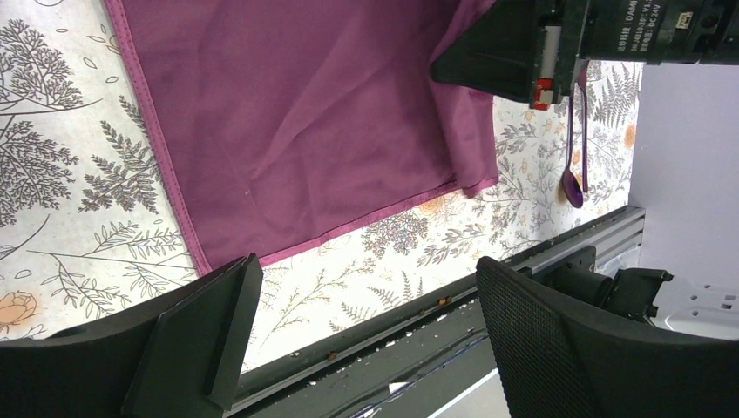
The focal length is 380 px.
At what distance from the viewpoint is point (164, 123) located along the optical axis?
0.764 feet

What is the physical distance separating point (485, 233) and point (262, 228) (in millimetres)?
271

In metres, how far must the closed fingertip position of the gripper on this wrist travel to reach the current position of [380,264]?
0.210

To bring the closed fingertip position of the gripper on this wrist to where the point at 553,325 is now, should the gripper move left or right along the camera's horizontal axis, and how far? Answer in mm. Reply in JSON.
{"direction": "right", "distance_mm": 44}

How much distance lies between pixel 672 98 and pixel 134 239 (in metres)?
0.819

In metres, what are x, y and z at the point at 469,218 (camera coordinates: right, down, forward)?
(0.110, 0.006, 0.421)

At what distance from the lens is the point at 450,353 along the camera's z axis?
44.3cm

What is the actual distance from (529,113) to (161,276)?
0.422 meters

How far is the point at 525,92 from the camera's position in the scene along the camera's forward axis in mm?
237

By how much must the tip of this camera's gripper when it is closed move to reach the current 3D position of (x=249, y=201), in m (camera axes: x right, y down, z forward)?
(-0.087, -0.027, 0.124)

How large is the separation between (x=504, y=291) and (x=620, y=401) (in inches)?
2.16

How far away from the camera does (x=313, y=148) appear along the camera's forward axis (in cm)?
29.5

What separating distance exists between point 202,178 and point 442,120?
0.207 metres

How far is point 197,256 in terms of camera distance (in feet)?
0.843

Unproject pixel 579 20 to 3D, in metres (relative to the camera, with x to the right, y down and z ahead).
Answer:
(0.105, -0.097, 0.187)

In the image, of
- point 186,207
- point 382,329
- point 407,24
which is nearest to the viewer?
point 186,207

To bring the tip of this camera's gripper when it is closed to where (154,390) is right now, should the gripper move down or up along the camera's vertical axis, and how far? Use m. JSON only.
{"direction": "down", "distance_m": 0.018}

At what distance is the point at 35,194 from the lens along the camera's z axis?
204mm

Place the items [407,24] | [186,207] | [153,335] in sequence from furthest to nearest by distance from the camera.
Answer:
1. [407,24]
2. [186,207]
3. [153,335]

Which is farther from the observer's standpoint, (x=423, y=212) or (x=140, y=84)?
(x=423, y=212)

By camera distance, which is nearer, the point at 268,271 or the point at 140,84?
the point at 140,84

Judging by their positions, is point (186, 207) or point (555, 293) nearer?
point (555, 293)

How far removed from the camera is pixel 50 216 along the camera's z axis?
209 mm

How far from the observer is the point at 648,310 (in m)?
0.426

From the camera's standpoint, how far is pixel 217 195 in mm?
258

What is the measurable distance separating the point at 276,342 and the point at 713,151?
2.476ft

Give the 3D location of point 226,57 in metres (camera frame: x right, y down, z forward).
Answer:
(-0.096, -0.103, 0.247)
